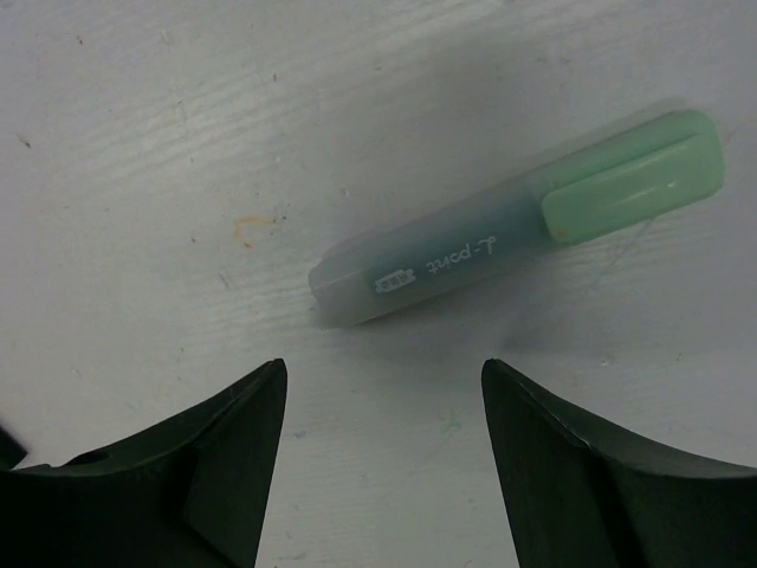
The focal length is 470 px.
* **object length the green pen (inches):** 5
* **the green pen physical width (inches):** 1
* **the green pen depth from viewpoint (inches):** 5
